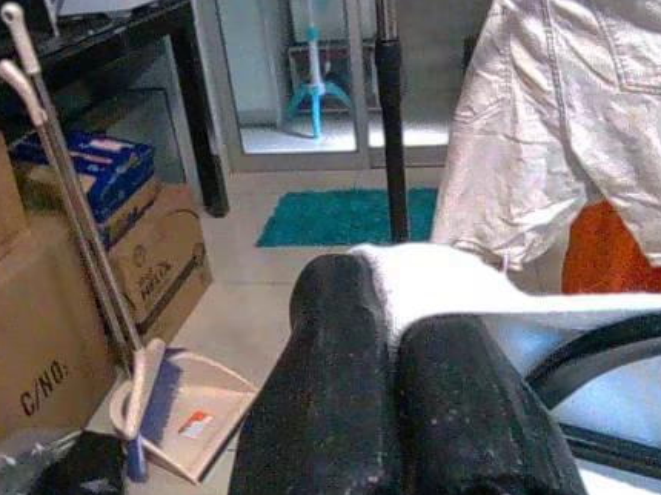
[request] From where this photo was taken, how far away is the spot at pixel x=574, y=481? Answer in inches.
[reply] 2.5 inches
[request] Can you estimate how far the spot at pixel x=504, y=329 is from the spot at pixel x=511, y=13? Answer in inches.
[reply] 33.6 inches
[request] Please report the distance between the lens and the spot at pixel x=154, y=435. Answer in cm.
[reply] 114.7 centimetres
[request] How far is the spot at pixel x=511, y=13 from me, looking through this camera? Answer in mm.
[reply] 842 millimetres
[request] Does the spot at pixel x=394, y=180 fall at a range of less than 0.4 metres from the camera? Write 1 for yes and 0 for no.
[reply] 0
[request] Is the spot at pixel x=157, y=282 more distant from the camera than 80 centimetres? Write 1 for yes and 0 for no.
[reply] 1
